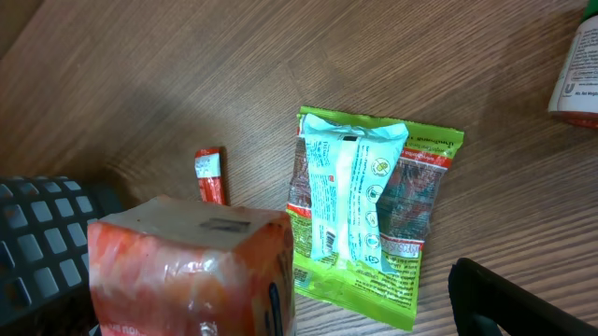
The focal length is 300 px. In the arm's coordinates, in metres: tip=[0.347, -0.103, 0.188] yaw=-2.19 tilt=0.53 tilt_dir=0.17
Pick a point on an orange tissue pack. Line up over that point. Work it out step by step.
Orange tissue pack: at (192, 258)
Spot straight below the gripper: (368, 200)
Error right in the image ≈ -0.009 m
Error up in the image ≈ 0.018 m (as if seen from straight overhead; perspective puts the point's pixel below the landing spot)
Image right, in the arm's axes = (cos(yaw), sin(yaw)) = (cos(-2.19), sin(-2.19)) = (-0.580, -0.814)
Image up, in the arm's axes = (-sin(yaw), cos(yaw)) = (0.814, -0.580)
Move = error right · image right + error up · image up = -0.009 · (-0.580, -0.814) + 0.018 · (0.814, -0.580) = (0.020, -0.003) m
Goal = tip + move = (0.347, -0.103) + (0.020, -0.003) = (0.367, -0.106) m
Length of the move = √(0.020² + (-0.003)²) = 0.02022 m
Lined up before the move (within 0.02 m)? 0.02022 ≥ 0.02, so no
